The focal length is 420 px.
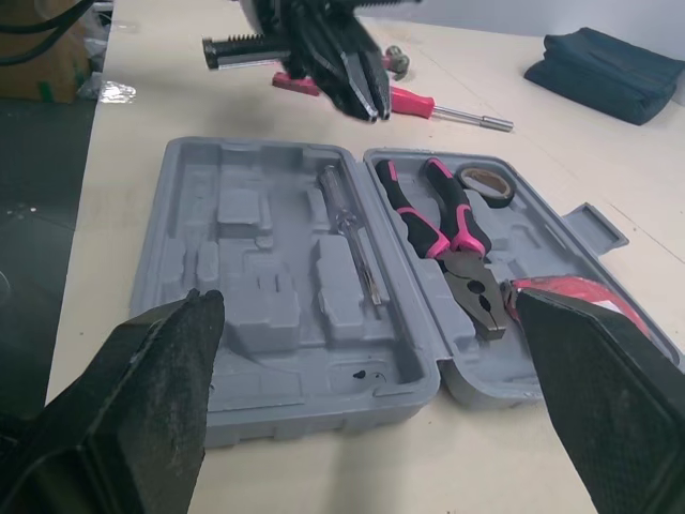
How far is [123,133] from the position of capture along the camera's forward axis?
313mm

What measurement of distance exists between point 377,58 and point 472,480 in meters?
0.205

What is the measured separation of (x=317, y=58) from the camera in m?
0.218

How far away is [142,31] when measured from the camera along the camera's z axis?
469 millimetres

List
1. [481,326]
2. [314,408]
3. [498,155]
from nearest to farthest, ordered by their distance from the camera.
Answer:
[314,408]
[481,326]
[498,155]

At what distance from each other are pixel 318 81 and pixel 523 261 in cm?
16.3

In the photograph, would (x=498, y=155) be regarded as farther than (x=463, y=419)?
Yes

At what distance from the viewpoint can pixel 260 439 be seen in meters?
0.165

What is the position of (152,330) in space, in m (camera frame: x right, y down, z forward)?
(-0.033, 0.012, 0.070)

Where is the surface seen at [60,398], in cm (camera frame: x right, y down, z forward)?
(-4.0, 1.9, 5.8)

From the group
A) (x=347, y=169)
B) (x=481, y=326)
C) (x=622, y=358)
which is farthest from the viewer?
(x=347, y=169)

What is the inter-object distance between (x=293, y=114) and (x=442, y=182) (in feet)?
0.544

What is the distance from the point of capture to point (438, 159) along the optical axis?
1.018 feet

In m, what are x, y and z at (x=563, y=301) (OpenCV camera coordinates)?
(0.044, 0.009, 0.086)

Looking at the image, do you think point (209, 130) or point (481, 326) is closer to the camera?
point (481, 326)

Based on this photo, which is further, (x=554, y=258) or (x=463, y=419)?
(x=554, y=258)

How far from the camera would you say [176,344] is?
7.3 cm

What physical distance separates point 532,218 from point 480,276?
9.8 cm

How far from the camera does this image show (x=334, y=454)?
0.167 metres

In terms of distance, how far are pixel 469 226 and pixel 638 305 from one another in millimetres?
98

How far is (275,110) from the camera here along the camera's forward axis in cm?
37.8

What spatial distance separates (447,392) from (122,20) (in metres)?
0.545

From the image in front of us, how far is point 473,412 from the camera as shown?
19.1cm
